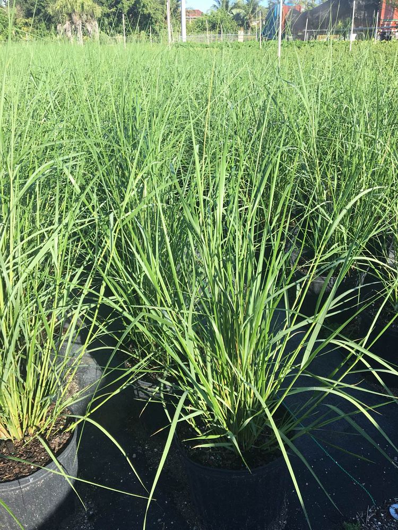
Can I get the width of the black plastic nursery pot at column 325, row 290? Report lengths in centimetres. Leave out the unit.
23.1
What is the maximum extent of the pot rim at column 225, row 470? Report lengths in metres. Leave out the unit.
0.281
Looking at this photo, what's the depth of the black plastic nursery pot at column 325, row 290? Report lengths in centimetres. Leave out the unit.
278.8
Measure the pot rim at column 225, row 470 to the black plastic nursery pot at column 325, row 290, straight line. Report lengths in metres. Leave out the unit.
1.268
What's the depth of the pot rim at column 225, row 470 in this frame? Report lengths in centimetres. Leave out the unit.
170.5
